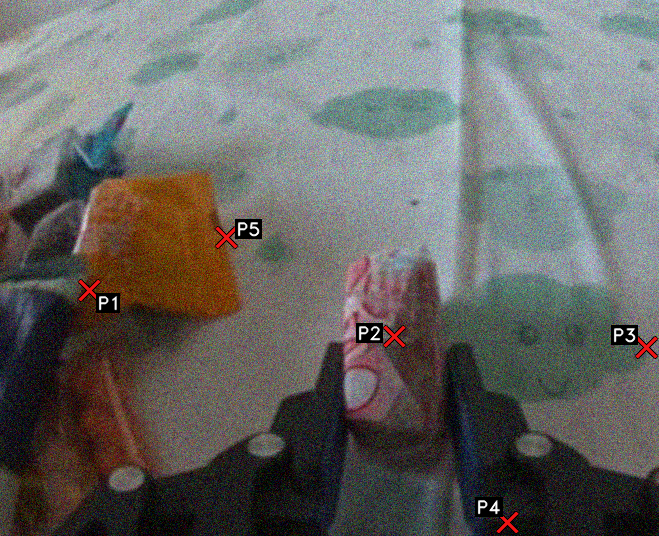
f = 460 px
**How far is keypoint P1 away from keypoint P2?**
10.6 centimetres

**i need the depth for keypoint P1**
14.5 centimetres

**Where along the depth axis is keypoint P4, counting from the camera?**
6.3 centimetres

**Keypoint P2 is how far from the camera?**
10.4 centimetres

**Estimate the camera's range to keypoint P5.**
18.3 centimetres

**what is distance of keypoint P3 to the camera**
11.5 centimetres

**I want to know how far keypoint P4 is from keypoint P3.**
8.6 centimetres

